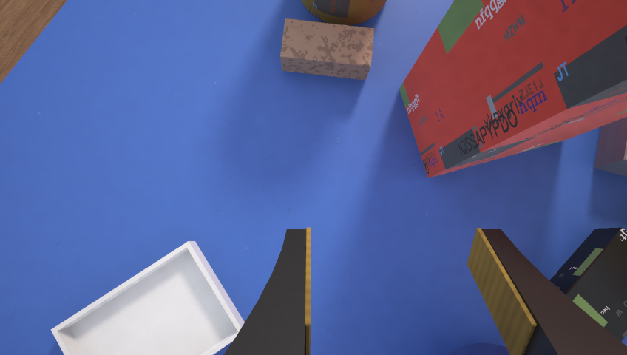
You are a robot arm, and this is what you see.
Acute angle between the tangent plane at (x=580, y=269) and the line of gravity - 1 deg
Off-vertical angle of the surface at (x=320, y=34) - 90 deg
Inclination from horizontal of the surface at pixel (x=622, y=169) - 90 deg
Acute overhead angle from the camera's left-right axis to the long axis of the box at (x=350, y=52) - 6 deg
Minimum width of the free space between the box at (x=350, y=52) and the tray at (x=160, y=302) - 14.2 cm
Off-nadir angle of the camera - 9 deg
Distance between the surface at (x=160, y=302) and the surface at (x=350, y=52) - 21.8 cm
